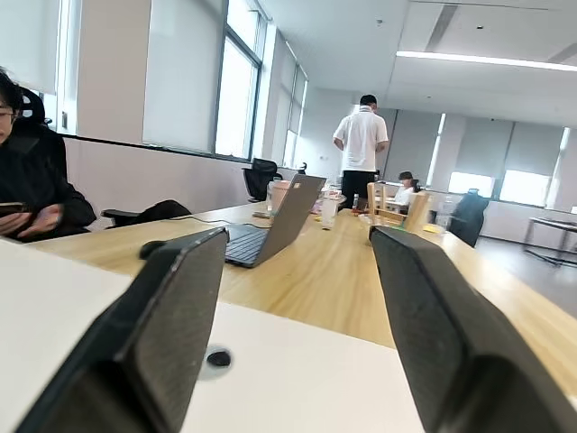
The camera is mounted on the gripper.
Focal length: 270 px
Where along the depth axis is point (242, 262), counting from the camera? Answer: 22.7 inches
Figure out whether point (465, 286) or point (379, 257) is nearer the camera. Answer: point (465, 286)
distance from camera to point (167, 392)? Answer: 2.5 inches
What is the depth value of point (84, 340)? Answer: 2.1 inches
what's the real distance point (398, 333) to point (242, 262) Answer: 20.3 inches
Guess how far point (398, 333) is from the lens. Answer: 3.2 inches
